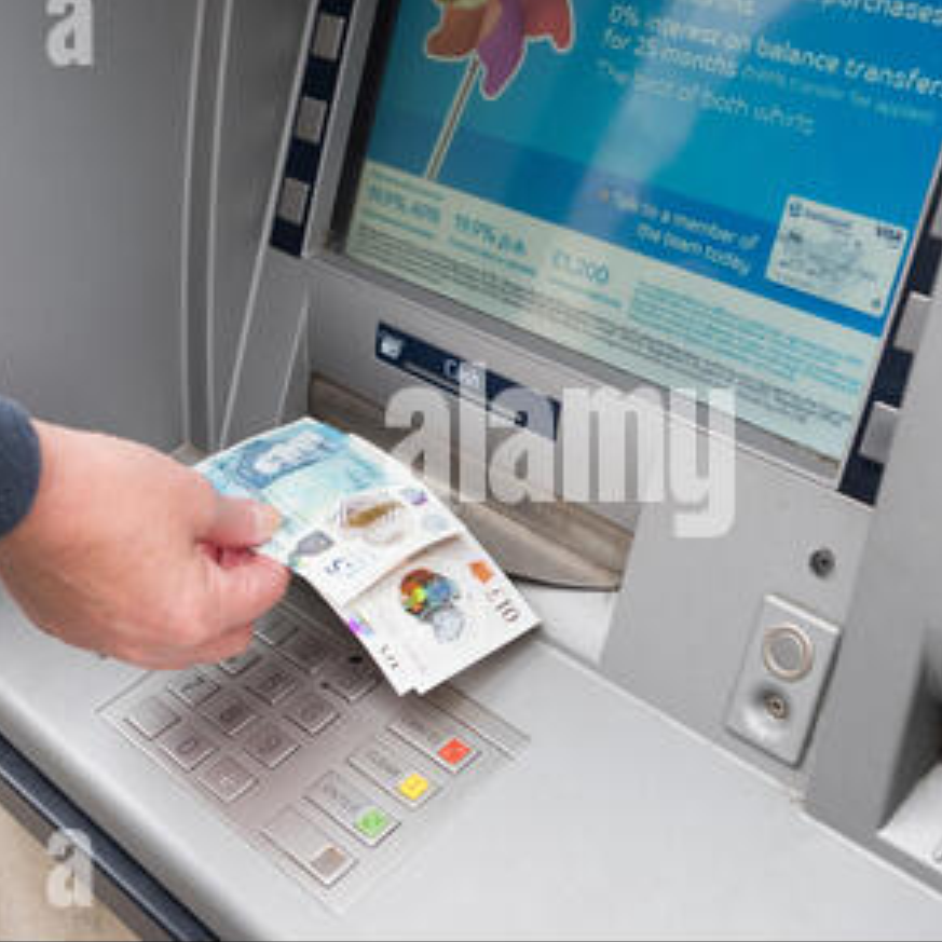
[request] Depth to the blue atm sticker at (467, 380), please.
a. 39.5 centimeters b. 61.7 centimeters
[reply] b. 61.7 centimeters
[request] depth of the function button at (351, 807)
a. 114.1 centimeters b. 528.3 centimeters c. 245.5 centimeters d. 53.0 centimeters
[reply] d. 53.0 centimeters
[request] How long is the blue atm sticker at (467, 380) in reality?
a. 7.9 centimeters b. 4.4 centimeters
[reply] a. 7.9 centimeters
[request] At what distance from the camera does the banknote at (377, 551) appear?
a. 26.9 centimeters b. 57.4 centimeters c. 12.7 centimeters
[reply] b. 57.4 centimeters
